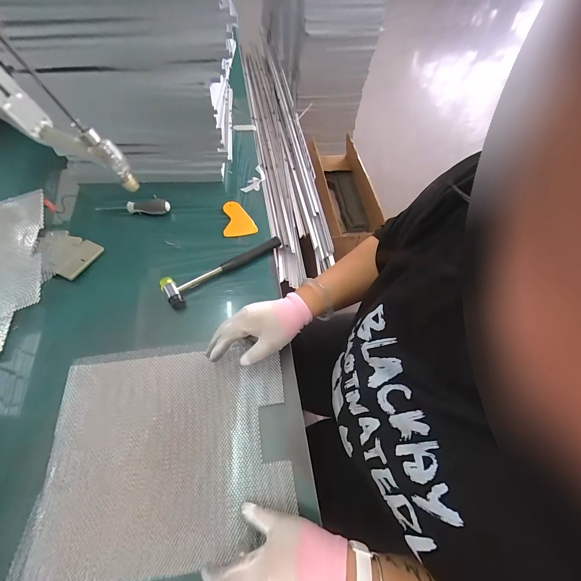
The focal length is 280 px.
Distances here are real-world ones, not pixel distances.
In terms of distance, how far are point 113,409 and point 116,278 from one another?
0.496 m

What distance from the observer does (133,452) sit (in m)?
0.390

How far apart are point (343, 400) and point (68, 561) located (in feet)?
1.171

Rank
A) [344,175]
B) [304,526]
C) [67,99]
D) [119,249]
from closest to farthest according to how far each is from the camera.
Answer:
[304,526]
[67,99]
[119,249]
[344,175]

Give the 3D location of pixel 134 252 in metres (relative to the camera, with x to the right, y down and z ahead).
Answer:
(-0.439, -0.107, 0.791)

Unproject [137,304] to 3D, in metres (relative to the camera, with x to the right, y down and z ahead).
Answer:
(-0.478, 0.045, 0.875)

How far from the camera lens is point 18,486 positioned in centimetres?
50.1

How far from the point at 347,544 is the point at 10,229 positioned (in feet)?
2.470

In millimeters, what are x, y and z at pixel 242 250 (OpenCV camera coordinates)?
(-159, -131, 926)

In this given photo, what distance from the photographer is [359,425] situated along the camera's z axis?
317 millimetres

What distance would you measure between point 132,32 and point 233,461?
2.119 feet

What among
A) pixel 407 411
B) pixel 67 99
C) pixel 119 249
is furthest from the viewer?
pixel 119 249

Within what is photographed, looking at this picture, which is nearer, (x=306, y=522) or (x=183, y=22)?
(x=306, y=522)

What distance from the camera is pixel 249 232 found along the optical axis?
0.604 m

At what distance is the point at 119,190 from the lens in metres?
0.667

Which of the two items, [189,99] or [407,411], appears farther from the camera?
[189,99]

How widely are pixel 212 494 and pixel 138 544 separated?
89mm

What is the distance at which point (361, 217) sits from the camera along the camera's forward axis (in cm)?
129.1

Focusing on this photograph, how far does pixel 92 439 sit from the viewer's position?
1.295 ft

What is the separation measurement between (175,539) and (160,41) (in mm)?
691

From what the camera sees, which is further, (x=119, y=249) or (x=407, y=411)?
(x=119, y=249)

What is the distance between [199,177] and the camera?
661 millimetres

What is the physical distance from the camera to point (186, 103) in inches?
20.26
